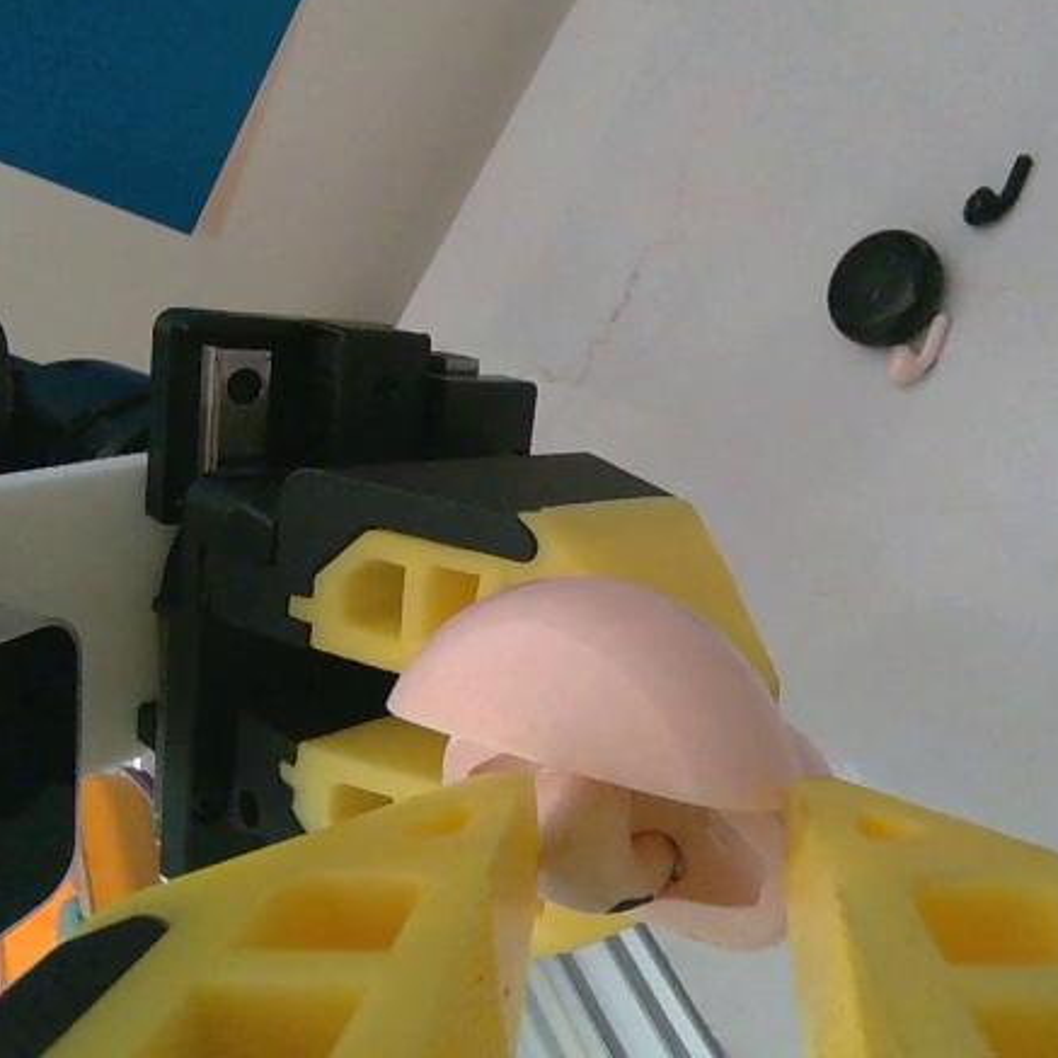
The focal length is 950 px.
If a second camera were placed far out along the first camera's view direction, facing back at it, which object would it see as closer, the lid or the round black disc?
the round black disc

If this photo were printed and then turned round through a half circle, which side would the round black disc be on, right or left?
left

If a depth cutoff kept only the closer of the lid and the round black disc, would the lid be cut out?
no

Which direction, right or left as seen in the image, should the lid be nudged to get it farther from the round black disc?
left

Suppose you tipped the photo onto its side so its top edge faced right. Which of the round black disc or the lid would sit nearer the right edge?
the round black disc

